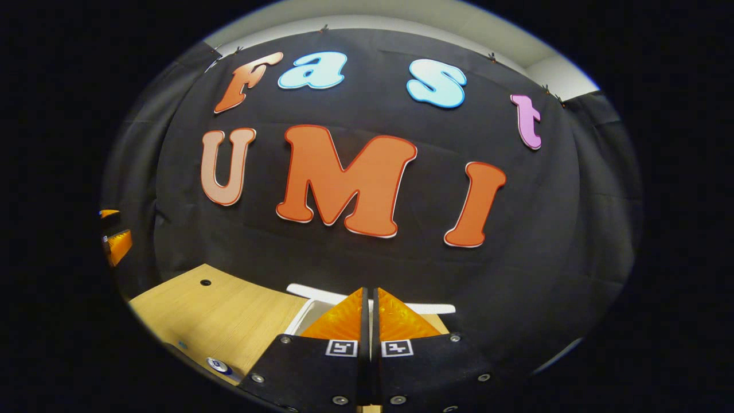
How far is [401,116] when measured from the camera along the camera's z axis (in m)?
0.439

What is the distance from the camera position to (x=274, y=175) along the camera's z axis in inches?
18.98

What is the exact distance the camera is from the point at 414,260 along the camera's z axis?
1.693ft

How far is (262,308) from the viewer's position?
44.5 centimetres

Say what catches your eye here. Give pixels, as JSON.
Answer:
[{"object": "pop can", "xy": [218, 365]}]

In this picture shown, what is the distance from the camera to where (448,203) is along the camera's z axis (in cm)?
48.1

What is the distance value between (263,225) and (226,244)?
0.234 m

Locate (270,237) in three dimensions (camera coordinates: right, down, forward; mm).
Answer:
(-312, 93, 524)

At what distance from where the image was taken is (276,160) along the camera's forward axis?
0.474 metres

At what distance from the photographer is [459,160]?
45.8 cm

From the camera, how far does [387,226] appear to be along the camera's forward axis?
1.626 ft

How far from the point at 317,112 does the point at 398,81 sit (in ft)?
0.881

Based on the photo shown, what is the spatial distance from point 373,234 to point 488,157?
444 mm

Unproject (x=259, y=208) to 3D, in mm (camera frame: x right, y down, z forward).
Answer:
(-341, -11, 503)

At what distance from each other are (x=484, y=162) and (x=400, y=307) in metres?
0.535
